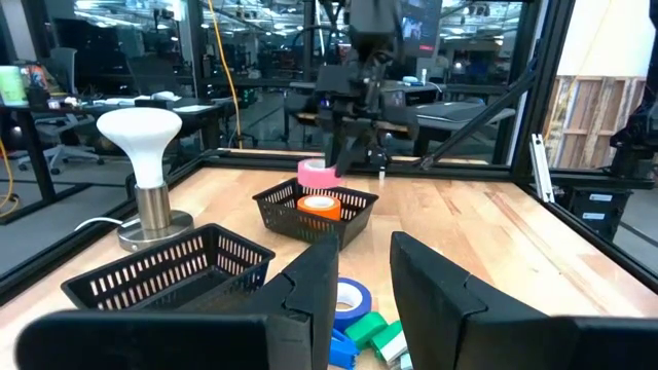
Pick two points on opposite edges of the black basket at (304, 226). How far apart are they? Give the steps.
Real size ≈ 16.5 cm
Edge pixels: (256, 200), (366, 223)
Size in pixels = √((366 − 256)² + (223 − 200)²) = 112 px
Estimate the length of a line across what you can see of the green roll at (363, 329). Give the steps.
Real size ≈ 3.5 cm
Edge pixels: (352, 340), (380, 315)
Size in pixels = √((380 − 352)² + (340 − 315)²) = 38 px
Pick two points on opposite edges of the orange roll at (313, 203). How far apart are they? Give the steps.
Real size ≈ 6.6 cm
Edge pixels: (298, 199), (340, 210)
Size in pixels = √((340 − 298)² + (210 − 199)²) = 43 px
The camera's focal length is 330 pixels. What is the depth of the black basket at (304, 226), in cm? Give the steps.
Depth = focal length × real size ÷ size in pixels = 330 × 16.5 ÷ 112 = 48.6 cm
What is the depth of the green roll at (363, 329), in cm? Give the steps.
Depth = focal length × real size ÷ size in pixels = 330 × 3.5 ÷ 38 = 30.4 cm
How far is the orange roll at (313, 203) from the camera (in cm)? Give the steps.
Depth = focal length × real size ÷ size in pixels = 330 × 6.6 ÷ 43 = 50.7 cm
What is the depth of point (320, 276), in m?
0.07
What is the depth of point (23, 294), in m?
0.36
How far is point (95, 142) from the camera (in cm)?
345.6
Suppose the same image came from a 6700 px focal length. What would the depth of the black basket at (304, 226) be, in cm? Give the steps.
Depth = focal length × real size ÷ size in pixels = 6700 × 16.5 ÷ 112 = 987.1 cm
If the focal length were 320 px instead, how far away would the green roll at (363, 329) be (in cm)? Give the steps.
Depth = focal length × real size ÷ size in pixels = 320 × 3.5 ÷ 38 = 29.5 cm
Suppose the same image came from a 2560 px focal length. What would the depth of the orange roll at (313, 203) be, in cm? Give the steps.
Depth = focal length × real size ÷ size in pixels = 2560 × 6.6 ÷ 43 = 392.9 cm
